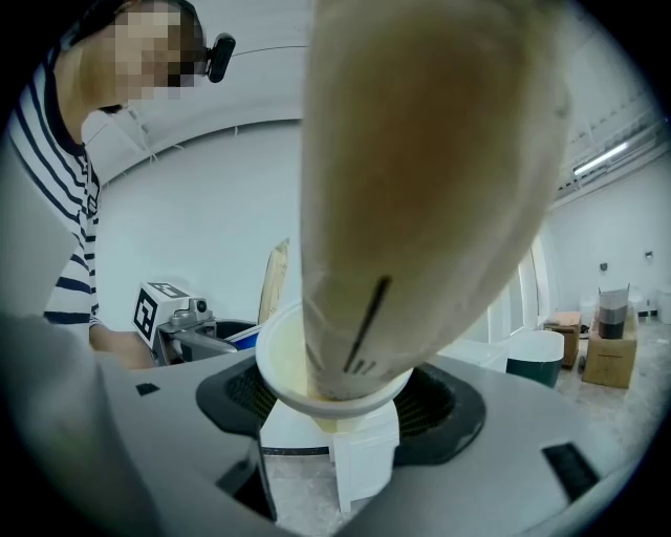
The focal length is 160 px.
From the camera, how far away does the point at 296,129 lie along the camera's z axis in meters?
1.167

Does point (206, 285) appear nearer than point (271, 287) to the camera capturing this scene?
No

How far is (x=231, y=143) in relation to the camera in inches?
41.27

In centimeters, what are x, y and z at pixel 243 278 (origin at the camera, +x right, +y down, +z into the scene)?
(-56.5, 6.8, 88.6)

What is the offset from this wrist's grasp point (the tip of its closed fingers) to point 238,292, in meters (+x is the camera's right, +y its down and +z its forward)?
(-0.586, 0.098, 0.760)

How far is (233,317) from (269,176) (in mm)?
1003

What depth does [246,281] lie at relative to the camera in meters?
0.885

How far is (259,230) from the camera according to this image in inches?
37.58

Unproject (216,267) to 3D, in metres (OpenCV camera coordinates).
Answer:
(-0.764, 0.004, 0.869)

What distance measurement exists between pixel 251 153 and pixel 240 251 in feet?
2.816

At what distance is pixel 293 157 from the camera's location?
3.587 ft

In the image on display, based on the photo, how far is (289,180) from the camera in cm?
104.9

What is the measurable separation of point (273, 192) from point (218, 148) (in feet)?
2.672

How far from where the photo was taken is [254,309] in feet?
2.824

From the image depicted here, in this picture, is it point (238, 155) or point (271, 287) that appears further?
point (238, 155)

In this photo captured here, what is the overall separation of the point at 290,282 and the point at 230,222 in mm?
595

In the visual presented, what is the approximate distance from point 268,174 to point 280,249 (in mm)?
1141

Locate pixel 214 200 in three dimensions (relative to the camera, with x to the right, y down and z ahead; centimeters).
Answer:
(-89.3, -48.8, 94.2)

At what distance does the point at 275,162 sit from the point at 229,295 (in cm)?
103.6

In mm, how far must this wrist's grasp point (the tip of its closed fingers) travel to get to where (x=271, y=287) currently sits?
117

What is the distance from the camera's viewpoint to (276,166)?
3.473 feet

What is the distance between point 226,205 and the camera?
95.1 cm

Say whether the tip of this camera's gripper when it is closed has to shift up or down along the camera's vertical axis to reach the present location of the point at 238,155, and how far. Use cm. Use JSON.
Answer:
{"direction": "up", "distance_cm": 98.4}
